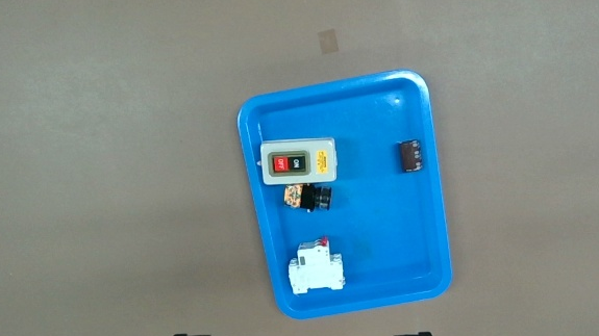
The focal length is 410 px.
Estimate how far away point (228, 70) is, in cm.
56.6
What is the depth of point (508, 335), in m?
0.643
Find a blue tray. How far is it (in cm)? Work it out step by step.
Location: (383, 222)
Edge pixels: (328, 82), (366, 308)
Span in the image = √((366 − 328)² + (308 − 82)²) = 229 px
Physical span ≈ 33.0 cm
Depth = focal length × physical span / span in the image = 410 × 33.0 / 229 = 59.1 cm
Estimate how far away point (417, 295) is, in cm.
59.8
